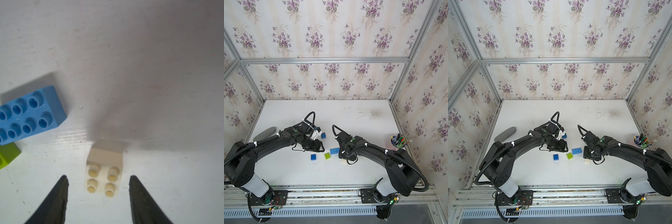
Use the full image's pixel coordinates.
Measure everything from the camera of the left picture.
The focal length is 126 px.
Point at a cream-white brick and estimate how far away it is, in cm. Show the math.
Pixel: (104, 159)
Edge pixels: (86, 166), (122, 170)
Size in pixels = sqrt((122 - 86)^2 + (170 - 166)^2) = 36 px
Real size: about 3.2 cm
Depth = focal length * real size / size in pixels = 126 * 3.2 / 36 = 11.2 cm
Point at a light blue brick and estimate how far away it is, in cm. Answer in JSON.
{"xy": [25, 114], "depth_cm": 10.4}
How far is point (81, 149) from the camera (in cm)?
13.1
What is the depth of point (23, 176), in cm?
15.3
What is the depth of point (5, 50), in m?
0.109
